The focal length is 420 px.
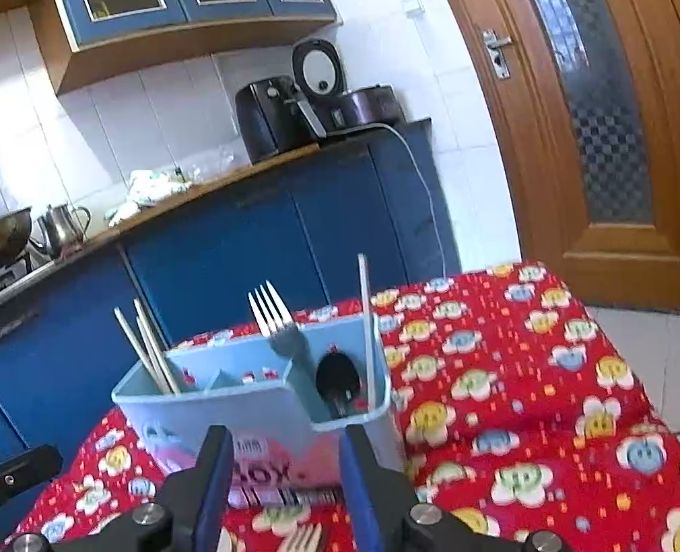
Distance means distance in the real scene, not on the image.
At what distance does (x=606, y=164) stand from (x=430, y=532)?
1.459 metres

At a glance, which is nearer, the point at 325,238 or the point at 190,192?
the point at 190,192

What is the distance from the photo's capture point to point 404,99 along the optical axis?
1.546m

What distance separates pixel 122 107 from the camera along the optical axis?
1.186m

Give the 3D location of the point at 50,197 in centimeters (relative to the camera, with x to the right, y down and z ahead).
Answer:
(-86.5, -27.4, 102.5)

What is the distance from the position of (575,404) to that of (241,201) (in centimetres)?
84.4

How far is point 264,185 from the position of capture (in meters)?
0.999

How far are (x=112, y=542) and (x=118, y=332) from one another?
0.792 meters

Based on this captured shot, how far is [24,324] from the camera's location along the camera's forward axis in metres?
0.595

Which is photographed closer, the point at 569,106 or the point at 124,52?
the point at 124,52

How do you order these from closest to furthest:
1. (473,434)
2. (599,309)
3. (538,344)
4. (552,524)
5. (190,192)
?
(552,524) → (473,434) → (538,344) → (190,192) → (599,309)

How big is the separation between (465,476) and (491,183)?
55.79 inches

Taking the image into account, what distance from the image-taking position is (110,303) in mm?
724

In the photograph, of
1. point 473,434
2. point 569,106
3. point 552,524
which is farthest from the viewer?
point 569,106

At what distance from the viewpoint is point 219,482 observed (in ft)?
0.289

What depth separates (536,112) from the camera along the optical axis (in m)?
1.224

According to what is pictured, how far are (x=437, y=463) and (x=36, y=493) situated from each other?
0.790 metres

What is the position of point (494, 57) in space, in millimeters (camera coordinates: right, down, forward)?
(550, -763, 1218)

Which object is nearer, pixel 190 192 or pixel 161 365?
pixel 161 365

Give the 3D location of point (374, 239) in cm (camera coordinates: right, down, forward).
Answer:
(10.9, -11.7, 130.9)

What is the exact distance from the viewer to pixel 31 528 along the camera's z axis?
0.261 meters

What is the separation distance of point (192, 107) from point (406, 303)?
49.40 inches

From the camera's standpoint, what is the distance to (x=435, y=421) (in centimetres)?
29.5
